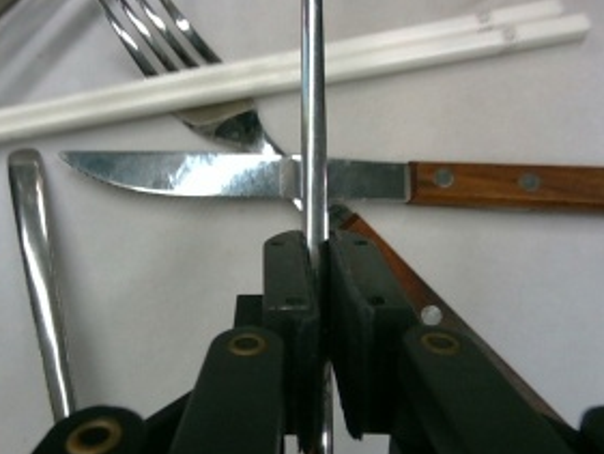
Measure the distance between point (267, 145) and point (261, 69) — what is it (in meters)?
0.027

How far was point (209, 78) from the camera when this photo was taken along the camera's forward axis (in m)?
0.152

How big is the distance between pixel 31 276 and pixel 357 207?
103 mm

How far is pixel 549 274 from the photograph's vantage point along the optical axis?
0.154 metres

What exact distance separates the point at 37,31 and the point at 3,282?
8.6 centimetres

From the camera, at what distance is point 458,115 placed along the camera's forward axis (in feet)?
0.538

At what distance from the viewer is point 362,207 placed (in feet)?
0.499

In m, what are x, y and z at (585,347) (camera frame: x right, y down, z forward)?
(0.089, 0.038, 0.149)

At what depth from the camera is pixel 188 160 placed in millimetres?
144

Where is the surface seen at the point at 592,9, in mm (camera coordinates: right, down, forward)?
(107, -80, 180)

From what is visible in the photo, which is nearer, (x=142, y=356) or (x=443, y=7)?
(x=142, y=356)

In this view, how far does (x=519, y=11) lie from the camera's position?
0.169 metres

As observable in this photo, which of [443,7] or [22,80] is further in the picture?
[443,7]

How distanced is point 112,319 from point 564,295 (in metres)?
0.142

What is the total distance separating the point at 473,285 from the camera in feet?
0.493

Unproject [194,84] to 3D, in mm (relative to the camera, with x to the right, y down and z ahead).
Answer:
(-35, -46, 150)

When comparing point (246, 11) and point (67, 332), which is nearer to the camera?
point (67, 332)

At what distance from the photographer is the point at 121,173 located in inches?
5.53

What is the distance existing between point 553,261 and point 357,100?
3.27 inches

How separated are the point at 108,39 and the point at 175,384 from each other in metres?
0.117

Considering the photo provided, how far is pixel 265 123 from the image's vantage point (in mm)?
156
